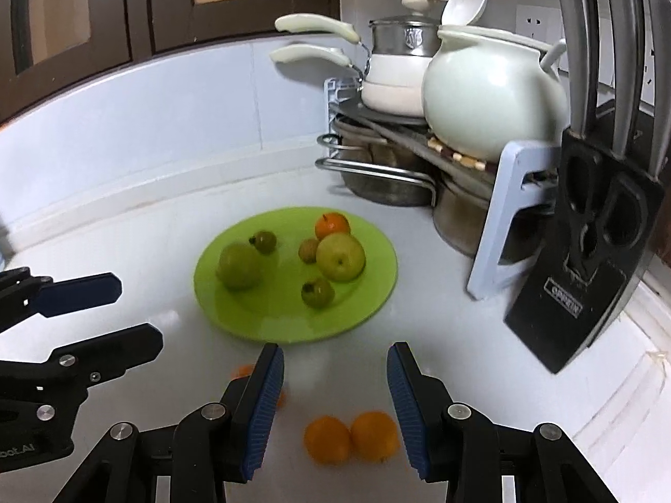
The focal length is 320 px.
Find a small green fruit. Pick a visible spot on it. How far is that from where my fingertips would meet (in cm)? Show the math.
Where the fingertips would meet: pixel (338, 352), depth ≈ 12.9 cm
Small green fruit: pixel (317, 293), depth ≈ 29.0 cm
Forward = object depth − fingertip depth = 29.0 − 12.9 = 16.1 cm
Right of the fingertips ≈ -1.7 cm
Down from the fingertips ≈ -1.0 cm
Total distance = √(forward² + right² + down²) = √(16.1² + (-1.7)² + (-1.0)²) = 16.2 cm
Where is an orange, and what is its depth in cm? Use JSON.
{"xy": [326, 438], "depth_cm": 18.8}
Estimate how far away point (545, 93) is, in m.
0.201
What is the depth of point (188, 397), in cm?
23.3
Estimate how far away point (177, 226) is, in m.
0.440
